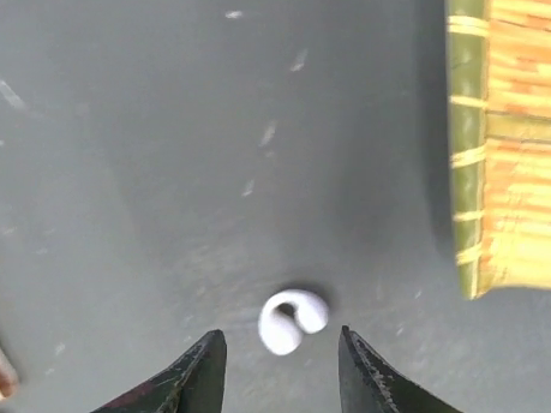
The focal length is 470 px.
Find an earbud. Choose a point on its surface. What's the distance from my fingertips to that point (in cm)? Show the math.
Where the fingertips would meet: pixel (282, 340), depth ~ 14.9 cm
Earbud: pixel (279, 331), depth ~ 19.5 cm
Forward = object depth - fingertip depth = 19.5 - 14.9 = 4.6 cm
Right of the fingertips ~ -0.2 cm
Down from the fingertips ~ 0.3 cm
Distance = sqrt(forward**2 + right**2 + down**2) = sqrt(4.6**2 + (-0.2)**2 + 0.3**2) = 4.6 cm
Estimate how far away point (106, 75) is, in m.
0.188
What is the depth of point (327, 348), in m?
0.200
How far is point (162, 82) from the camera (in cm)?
18.2
